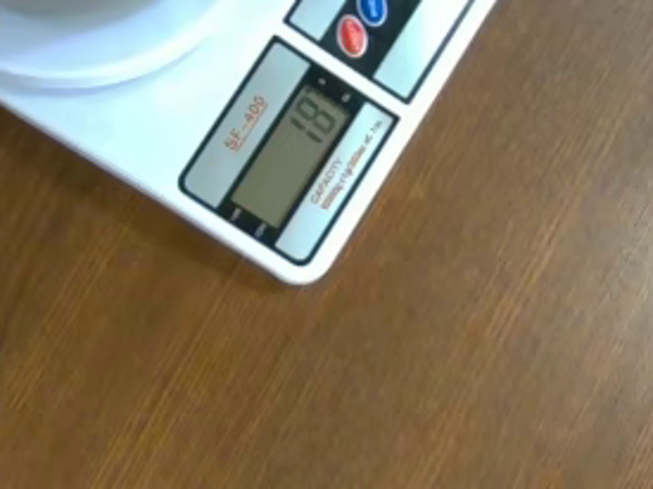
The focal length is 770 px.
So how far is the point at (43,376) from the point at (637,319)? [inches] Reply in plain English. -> Going straight from the point at (43,376) to the point at (637,319) covers 8.9 in.
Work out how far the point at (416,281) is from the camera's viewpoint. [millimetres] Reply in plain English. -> Measured from the camera, the point at (416,281) is 296 mm away.
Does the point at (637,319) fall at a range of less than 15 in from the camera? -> Yes.
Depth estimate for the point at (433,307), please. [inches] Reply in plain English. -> From where the picture was taken, the point at (433,307) is about 11.6 in away.
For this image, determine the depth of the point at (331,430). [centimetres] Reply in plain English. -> The range from the camera to the point at (331,430) is 28.4 cm.
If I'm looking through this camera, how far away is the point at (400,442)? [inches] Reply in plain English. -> Measured from the camera, the point at (400,442) is 11.2 in away.
